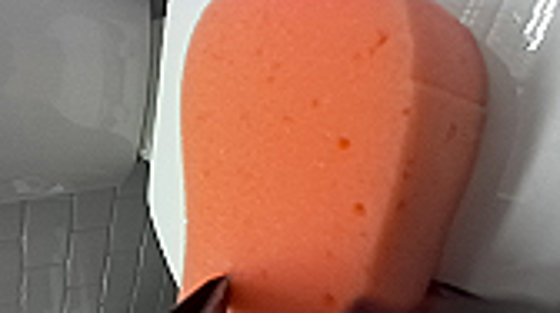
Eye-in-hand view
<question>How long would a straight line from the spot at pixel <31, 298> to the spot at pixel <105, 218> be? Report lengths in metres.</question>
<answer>0.216 m</answer>
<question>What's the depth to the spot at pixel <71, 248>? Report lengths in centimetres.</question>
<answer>63.2 cm</answer>
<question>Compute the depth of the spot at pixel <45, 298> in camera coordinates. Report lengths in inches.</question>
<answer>24.9 in</answer>
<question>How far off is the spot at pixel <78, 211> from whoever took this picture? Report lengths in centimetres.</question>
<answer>61.5 cm</answer>
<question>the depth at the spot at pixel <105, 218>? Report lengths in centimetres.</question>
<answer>65.5 cm</answer>
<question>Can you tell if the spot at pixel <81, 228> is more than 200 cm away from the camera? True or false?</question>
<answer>false</answer>
